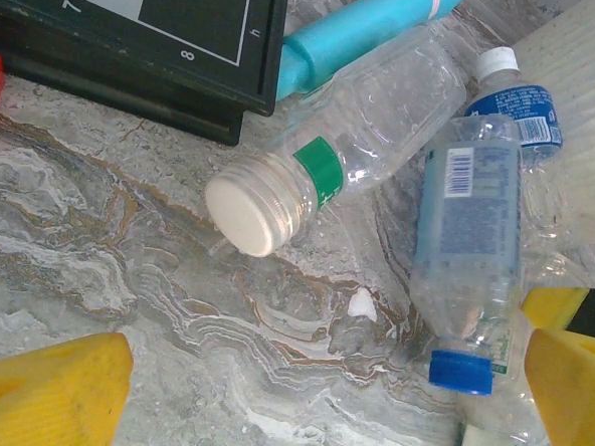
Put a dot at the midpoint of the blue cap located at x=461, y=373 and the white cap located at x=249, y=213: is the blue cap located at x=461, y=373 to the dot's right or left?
right
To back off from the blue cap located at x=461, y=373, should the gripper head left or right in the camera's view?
left
